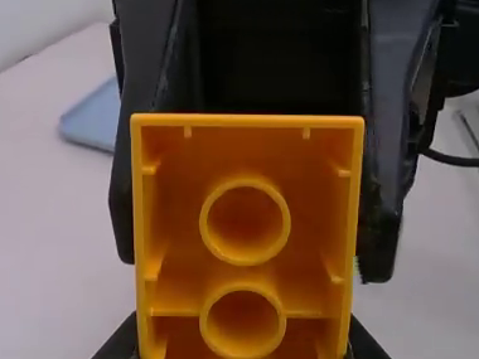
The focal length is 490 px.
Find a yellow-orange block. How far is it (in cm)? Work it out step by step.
Pixel: (248, 198)
Edge pixels: (136, 285), (351, 285)
Size in pixels = 351 - 136 = 215 px
Physical size ≈ 3.2 cm
Depth = focal length · physical size / size in pixels = 490 · 3.2 / 215 = 7.3 cm
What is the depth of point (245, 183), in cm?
7.1
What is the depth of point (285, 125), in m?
0.071
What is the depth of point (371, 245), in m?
0.080
